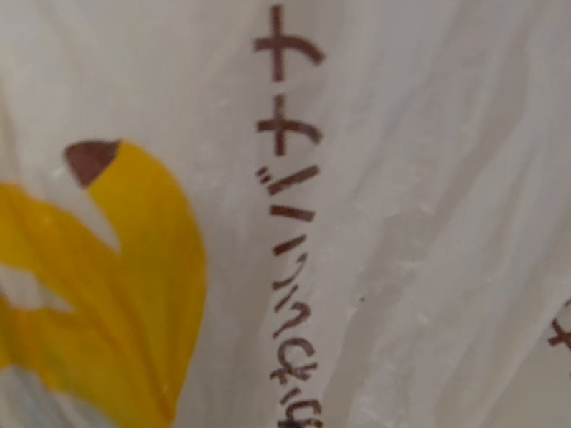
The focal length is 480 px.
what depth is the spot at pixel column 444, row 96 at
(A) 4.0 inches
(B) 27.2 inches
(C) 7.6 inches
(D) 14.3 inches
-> (A) 4.0 inches
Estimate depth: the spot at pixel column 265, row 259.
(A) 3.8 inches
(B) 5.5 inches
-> (A) 3.8 inches
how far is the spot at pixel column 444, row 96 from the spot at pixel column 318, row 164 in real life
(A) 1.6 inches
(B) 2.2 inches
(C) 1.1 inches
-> (C) 1.1 inches
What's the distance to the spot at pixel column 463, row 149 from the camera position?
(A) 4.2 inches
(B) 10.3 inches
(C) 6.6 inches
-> (A) 4.2 inches
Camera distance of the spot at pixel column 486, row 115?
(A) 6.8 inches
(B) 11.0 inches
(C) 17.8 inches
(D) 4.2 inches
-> (D) 4.2 inches
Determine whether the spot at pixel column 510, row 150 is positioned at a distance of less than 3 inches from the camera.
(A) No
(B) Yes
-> (A) No
